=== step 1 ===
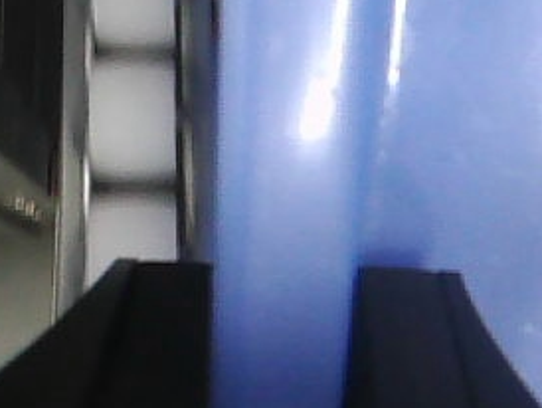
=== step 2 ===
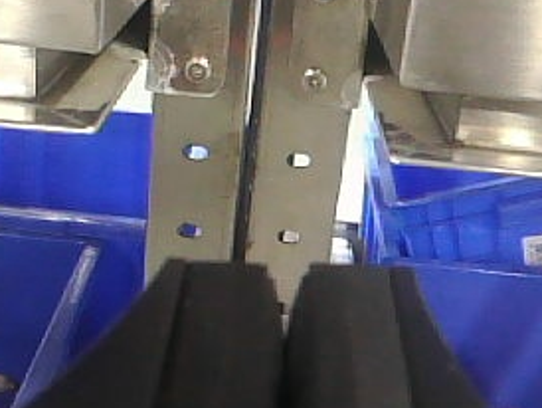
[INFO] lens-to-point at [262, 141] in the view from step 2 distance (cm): 49
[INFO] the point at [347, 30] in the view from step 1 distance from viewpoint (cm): 9
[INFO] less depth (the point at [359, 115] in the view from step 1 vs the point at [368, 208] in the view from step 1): point at [359, 115] in the view from step 1
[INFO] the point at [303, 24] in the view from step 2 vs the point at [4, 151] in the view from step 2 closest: point at [303, 24] in the view from step 2
